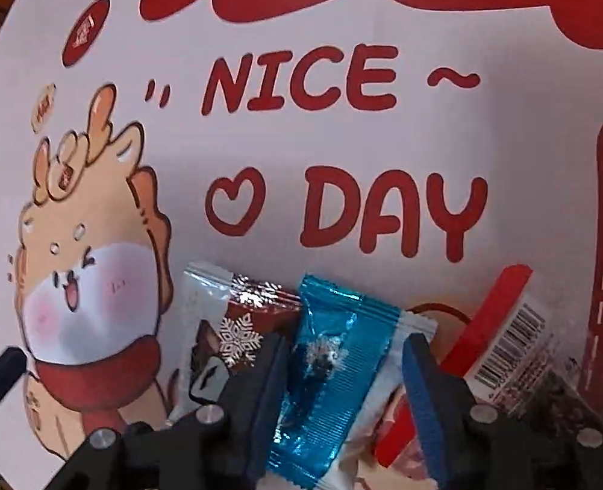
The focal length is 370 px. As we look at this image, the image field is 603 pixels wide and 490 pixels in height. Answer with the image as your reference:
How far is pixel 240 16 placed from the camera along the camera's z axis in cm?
16.2

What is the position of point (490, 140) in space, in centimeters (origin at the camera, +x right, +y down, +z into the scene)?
(6.9, -3.9, 12.0)

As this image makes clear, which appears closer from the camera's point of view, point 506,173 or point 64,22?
point 506,173

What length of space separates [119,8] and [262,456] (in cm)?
28.3

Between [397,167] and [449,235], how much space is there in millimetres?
32

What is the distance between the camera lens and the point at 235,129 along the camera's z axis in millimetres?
157

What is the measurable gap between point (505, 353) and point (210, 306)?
10.9 centimetres

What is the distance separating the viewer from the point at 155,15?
0.186m

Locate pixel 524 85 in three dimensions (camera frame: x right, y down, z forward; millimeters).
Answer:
(86, -64, 115)

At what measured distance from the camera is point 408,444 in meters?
0.120

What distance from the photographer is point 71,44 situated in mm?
222

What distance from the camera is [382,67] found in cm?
13.6

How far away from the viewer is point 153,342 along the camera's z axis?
0.550 feet

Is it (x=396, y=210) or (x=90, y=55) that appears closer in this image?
(x=396, y=210)

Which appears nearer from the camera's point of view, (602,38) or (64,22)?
(602,38)

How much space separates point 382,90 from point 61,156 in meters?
0.208

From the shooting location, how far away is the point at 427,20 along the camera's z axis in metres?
0.130

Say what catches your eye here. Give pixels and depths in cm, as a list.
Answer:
- blue snack packet (338, 376): 11.8 cm
